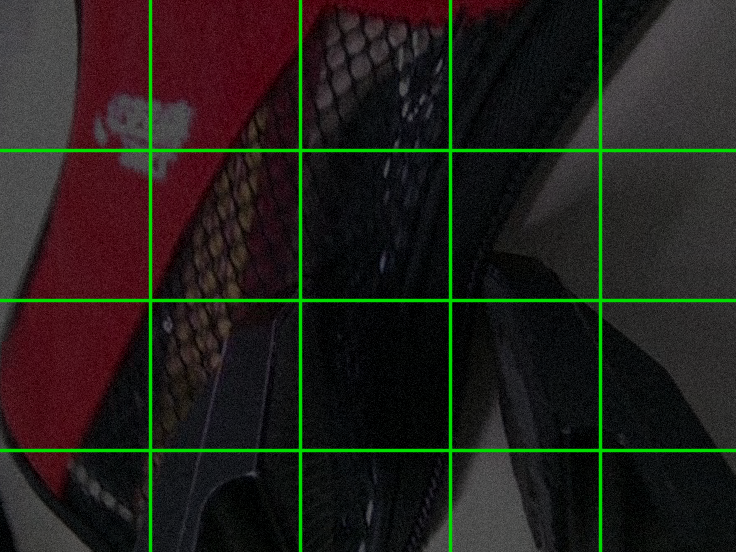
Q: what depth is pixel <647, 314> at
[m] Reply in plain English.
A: The image puts pixel <647, 314> at a depth of 0.09 m.
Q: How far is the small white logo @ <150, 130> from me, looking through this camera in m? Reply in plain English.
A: The small white logo @ <150, 130> sits 0.13 m from the camera.
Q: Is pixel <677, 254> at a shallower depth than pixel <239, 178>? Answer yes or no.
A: Yes.
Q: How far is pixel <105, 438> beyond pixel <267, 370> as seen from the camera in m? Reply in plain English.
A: The extra depth of pixel <105, 438> over pixel <267, 370> is 0.06 m.
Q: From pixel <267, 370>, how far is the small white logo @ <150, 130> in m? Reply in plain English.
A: The distance from pixel <267, 370> to the small white logo @ <150, 130> is 0.07 m.
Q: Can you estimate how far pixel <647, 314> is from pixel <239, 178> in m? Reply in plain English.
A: The segment joining pixel <239, 178> and pixel <647, 314> has a length of 0.07 m.
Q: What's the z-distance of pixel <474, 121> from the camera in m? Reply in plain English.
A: The range from the camera to pixel <474, 121> is 0.09 m.
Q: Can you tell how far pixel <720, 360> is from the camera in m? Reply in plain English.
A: From the lens, pixel <720, 360> is about 0.09 m away.
